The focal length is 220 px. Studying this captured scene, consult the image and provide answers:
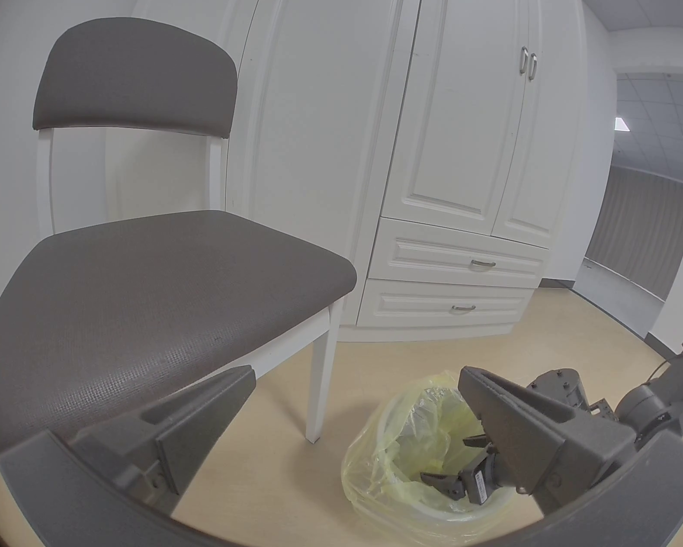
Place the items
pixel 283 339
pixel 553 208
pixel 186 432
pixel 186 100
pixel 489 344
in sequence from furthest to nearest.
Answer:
1. pixel 489 344
2. pixel 553 208
3. pixel 186 100
4. pixel 283 339
5. pixel 186 432

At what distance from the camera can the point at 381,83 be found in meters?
0.42

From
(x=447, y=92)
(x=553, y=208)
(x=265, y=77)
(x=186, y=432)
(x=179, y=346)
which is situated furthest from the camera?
(x=553, y=208)

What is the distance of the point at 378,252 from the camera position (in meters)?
0.62

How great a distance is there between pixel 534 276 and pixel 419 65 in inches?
34.91

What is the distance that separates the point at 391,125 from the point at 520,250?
64.1cm

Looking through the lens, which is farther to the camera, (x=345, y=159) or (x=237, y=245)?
(x=345, y=159)

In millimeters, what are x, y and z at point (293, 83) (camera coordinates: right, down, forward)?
(-116, -428, 403)

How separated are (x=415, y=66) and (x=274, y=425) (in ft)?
3.05

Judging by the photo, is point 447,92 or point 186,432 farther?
point 447,92

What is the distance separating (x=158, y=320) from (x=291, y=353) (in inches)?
5.63

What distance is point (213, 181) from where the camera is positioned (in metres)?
0.42

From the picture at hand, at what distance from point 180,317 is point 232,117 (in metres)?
0.46

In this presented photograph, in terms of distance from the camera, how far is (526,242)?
2.200 feet

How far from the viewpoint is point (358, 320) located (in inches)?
28.47

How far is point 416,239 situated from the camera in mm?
612

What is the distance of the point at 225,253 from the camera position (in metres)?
0.24

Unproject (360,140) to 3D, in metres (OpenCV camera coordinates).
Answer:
(0.043, -0.317, 0.482)

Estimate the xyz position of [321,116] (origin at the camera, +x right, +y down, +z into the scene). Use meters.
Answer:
(-0.050, -0.361, 0.448)

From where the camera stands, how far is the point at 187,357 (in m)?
0.11

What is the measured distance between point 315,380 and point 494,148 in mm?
748

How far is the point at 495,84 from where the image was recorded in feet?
1.39
